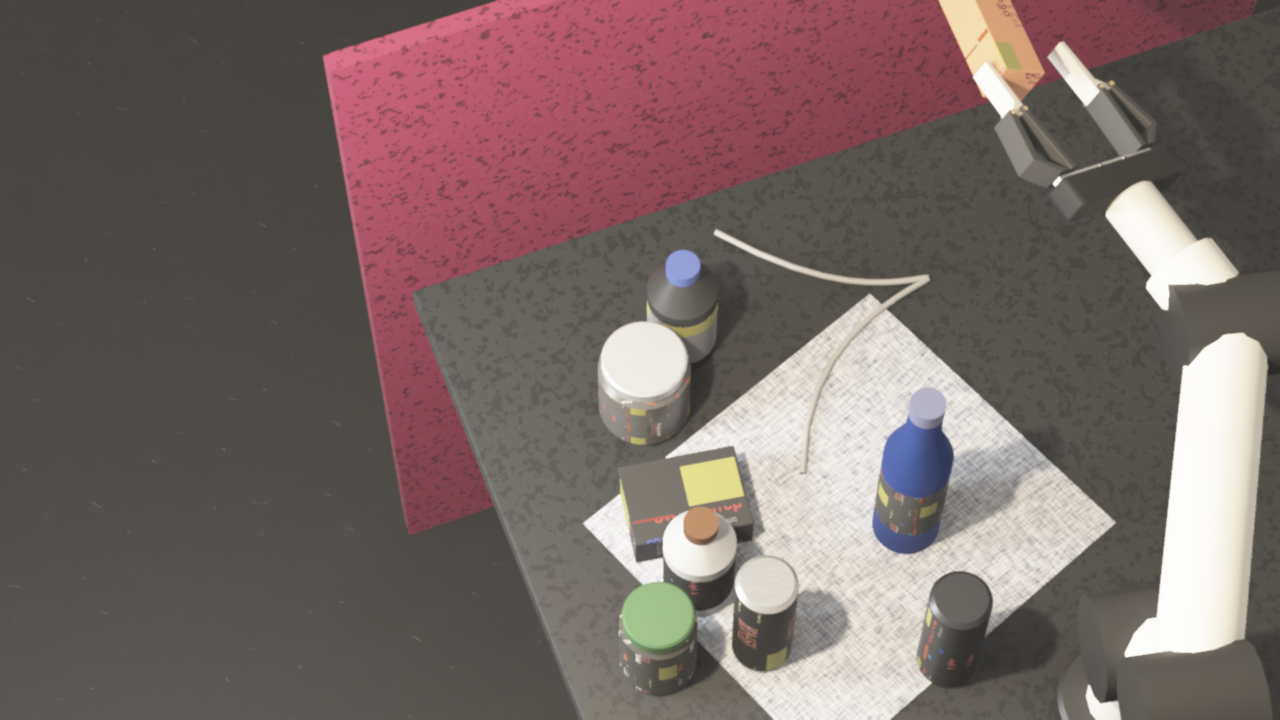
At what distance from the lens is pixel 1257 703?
2129 mm

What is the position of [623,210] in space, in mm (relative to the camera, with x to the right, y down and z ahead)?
(-18, -160, 3010)

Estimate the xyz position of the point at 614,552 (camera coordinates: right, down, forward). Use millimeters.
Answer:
(-23, 171, 2493)

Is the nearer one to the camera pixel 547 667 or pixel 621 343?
pixel 621 343

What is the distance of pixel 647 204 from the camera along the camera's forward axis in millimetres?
3018

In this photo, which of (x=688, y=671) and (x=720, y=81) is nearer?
(x=688, y=671)

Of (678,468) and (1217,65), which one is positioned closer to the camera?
(678,468)

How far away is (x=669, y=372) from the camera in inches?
97.41

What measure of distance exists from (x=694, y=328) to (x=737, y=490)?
151mm

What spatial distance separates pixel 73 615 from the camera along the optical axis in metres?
3.435

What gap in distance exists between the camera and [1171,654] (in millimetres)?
2160

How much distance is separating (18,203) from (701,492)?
1.551 meters

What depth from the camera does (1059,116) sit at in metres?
2.715

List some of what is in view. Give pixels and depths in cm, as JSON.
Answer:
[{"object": "bottle", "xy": [685, 303], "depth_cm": 248.8}]

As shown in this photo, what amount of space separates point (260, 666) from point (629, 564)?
1.038 m

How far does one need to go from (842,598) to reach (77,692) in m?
1.268

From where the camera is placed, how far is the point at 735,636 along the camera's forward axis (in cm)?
240.5

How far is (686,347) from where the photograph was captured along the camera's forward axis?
254.0 cm
